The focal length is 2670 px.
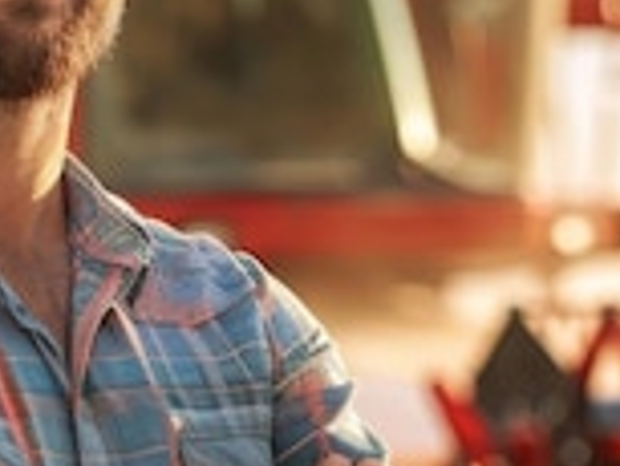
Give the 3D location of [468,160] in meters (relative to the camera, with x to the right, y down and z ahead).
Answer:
(0.37, -0.17, 6.21)

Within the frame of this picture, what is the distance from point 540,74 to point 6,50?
5062 mm

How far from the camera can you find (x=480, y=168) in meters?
6.23

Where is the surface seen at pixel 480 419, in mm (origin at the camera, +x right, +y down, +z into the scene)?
(247, 271, 3875)

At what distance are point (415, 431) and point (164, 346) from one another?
2149 mm

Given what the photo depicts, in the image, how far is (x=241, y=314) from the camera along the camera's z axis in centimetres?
165

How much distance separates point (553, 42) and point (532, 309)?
91.2 inches

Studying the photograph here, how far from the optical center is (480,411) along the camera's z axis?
3918 mm

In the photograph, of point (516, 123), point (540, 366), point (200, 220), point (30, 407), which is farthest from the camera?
point (516, 123)

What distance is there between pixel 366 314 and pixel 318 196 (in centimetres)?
57

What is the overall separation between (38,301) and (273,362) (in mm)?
166

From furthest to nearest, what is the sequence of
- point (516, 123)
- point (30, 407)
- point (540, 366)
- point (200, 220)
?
point (516, 123)
point (200, 220)
point (540, 366)
point (30, 407)

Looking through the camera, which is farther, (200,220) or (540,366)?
(200,220)

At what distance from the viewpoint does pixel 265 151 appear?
565 centimetres

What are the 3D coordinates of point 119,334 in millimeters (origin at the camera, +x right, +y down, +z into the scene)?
(-110, 59, 1556)

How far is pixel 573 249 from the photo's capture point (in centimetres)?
656

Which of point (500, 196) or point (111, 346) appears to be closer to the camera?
point (111, 346)

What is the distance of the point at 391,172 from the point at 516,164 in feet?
1.95

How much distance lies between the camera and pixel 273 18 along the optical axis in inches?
223

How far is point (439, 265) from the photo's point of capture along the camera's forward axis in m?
6.15

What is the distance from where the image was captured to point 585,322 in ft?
14.6

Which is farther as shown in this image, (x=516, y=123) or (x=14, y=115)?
(x=516, y=123)

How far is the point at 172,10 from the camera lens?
5545mm
